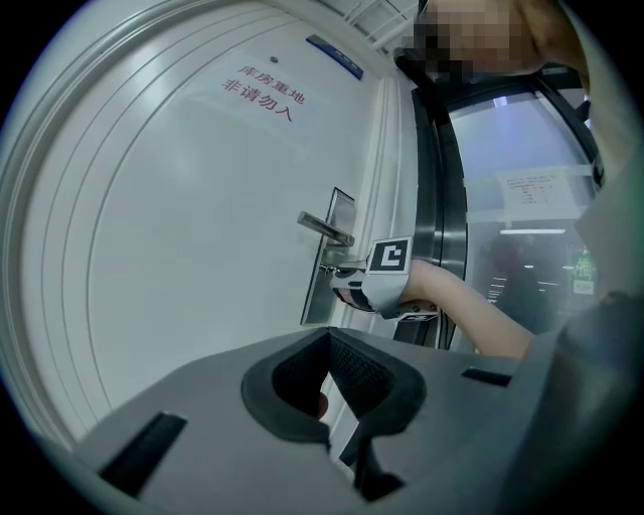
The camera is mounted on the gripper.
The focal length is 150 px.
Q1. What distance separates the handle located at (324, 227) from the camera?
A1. 0.29 metres

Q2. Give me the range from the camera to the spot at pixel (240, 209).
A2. 0.25 metres

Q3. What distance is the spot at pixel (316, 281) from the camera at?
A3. 0.33 metres

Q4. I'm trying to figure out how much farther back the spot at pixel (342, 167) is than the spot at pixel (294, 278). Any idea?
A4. 0.07 metres

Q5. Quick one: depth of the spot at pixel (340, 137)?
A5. 0.37 metres

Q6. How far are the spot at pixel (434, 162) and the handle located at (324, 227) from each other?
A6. 0.72 metres

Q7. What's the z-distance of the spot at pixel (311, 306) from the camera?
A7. 0.33 metres

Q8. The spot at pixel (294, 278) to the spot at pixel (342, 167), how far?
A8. 0.31 metres

